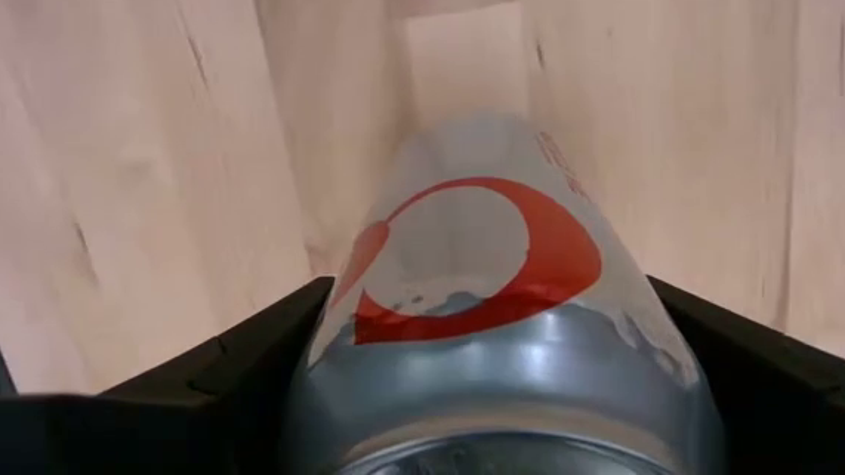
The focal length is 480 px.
Q1. Report fingertip-to-silver can at 500,363 range.
A1. 5.6 cm

